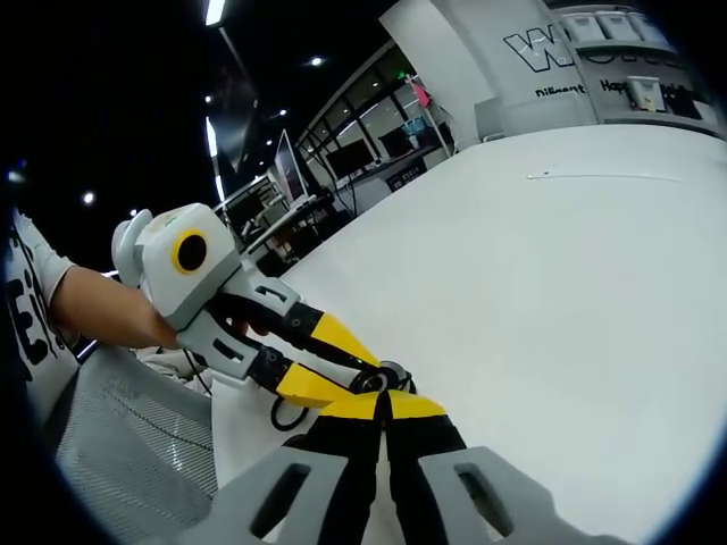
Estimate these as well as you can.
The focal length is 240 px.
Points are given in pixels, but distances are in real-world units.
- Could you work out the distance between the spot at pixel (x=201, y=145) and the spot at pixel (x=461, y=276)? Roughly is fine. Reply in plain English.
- 438 centimetres or so.
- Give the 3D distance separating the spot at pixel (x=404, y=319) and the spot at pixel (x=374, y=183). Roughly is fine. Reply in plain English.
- Roughly 213 centimetres.
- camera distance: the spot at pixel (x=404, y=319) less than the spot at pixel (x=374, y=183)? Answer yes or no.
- Yes
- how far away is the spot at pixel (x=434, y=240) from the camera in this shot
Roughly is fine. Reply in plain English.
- Roughly 31 centimetres from the viewpoint.
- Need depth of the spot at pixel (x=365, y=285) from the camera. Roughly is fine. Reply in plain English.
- Looks like 30 centimetres.
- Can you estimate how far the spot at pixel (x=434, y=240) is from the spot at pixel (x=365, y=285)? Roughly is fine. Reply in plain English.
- Approximately 11 centimetres.
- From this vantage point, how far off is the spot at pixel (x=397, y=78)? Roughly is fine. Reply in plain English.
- Roughly 285 centimetres.
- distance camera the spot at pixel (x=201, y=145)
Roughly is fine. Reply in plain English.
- Looks like 271 centimetres.
